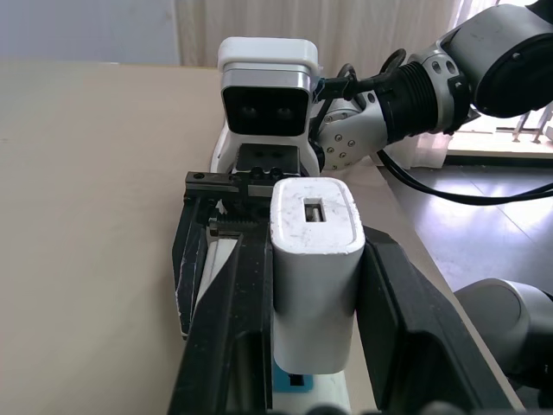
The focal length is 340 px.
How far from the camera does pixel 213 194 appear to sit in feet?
0.603

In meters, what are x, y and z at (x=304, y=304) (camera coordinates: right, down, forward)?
(0.007, 0.024, 0.084)

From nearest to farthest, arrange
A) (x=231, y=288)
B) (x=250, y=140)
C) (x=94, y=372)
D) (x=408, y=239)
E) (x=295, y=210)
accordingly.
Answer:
(x=231, y=288), (x=295, y=210), (x=94, y=372), (x=250, y=140), (x=408, y=239)

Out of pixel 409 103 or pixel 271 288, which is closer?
pixel 271 288

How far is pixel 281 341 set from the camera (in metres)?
0.094

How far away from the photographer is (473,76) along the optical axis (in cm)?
24.5

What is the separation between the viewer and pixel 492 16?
0.811ft

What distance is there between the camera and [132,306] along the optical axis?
0.182 metres

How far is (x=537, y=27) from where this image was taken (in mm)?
224

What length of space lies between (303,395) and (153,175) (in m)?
0.237

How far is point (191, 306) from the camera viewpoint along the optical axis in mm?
145

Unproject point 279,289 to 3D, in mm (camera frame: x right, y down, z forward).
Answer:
(0, 20, 85)

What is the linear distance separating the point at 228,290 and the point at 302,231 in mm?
24

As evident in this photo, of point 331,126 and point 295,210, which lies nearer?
point 295,210

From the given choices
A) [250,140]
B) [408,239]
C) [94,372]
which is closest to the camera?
[94,372]

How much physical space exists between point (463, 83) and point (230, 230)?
0.200m

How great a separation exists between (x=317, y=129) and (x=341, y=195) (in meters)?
0.163

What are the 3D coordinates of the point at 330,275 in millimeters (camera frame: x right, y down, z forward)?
(12, 16, 79)

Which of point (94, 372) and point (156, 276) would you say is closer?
point (94, 372)

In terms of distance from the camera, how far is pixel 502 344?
0.325 m

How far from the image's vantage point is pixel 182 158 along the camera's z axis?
1.061 feet

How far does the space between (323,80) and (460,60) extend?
0.152 metres

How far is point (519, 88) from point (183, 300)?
261 millimetres
